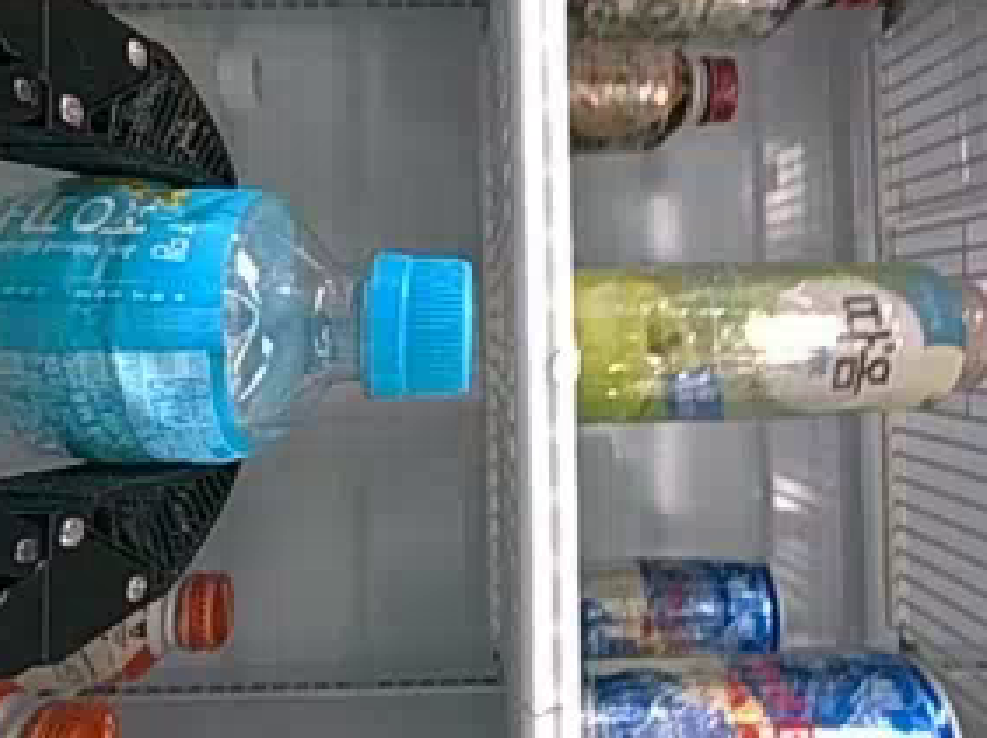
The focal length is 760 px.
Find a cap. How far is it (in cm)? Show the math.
Location: (418, 327)
Edges: (362, 325), (474, 325)
Apparent span = 474 - 362 = 112 px
True span ~ 2.4 cm
Depth = focal length * true span / apparent span = 760 * 2.4 / 112 = 16.3 cm
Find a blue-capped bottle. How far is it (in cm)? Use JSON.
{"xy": [61, 320], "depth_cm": 14.3}
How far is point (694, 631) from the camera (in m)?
0.375
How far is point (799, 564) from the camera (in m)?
0.552
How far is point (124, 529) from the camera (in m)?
0.140
